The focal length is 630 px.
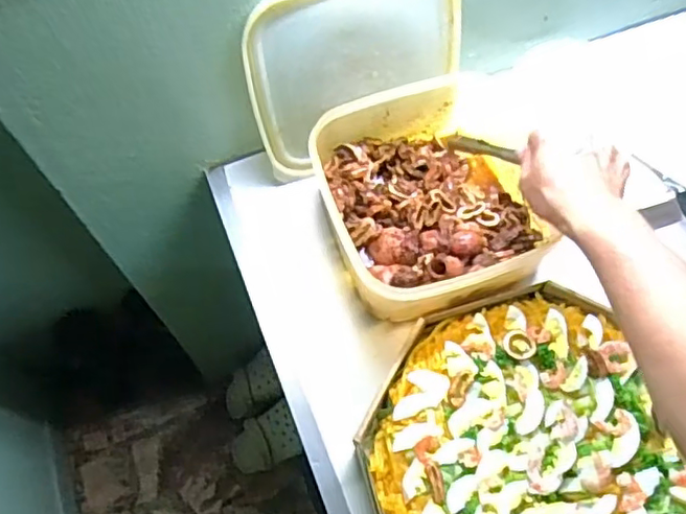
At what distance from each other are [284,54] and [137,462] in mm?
969

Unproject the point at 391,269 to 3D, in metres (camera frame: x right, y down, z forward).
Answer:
(0.048, 0.012, 0.612)

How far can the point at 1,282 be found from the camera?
106.1 centimetres

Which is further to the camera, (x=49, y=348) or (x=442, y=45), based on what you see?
(x=49, y=348)

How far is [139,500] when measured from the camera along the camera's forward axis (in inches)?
48.62

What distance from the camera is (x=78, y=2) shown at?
18.69 inches

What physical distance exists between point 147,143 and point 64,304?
0.629 meters

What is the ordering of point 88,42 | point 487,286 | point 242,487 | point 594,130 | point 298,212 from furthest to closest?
point 242,487 > point 594,130 > point 298,212 > point 487,286 > point 88,42

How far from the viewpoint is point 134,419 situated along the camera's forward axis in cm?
129.1

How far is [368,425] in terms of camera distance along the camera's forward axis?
0.551 meters

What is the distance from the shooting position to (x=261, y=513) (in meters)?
1.218

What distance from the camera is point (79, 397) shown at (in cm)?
123.3

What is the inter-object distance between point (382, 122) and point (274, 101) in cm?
12.1

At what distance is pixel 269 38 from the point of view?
562mm

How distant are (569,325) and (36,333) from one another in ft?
3.141

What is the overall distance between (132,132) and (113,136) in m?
0.019

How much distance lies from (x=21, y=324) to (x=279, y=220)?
27.02 inches

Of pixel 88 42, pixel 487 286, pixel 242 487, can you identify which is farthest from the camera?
pixel 242 487

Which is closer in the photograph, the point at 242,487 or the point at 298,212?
the point at 298,212

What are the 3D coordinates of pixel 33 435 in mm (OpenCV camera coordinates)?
(-557, 322, 1159)

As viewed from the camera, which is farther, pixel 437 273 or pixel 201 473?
pixel 201 473

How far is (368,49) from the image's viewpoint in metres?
0.612

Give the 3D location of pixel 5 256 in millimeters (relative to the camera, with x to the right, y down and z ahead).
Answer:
(-545, -1, 1043)
